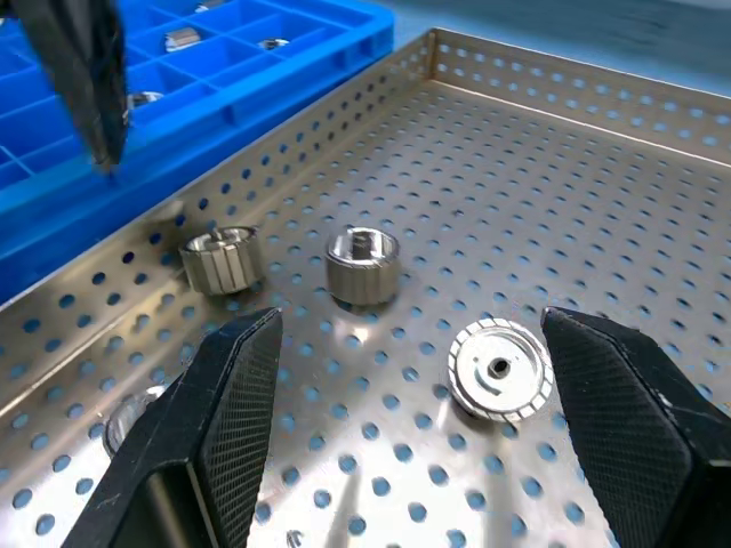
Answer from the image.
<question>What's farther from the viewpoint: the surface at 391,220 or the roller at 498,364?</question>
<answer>The surface at 391,220.</answer>
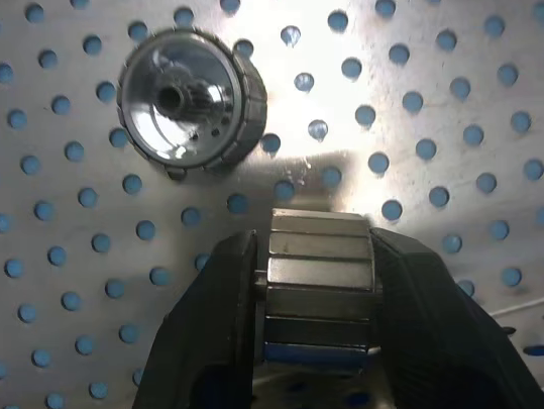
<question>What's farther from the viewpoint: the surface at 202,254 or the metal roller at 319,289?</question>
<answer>The surface at 202,254.</answer>
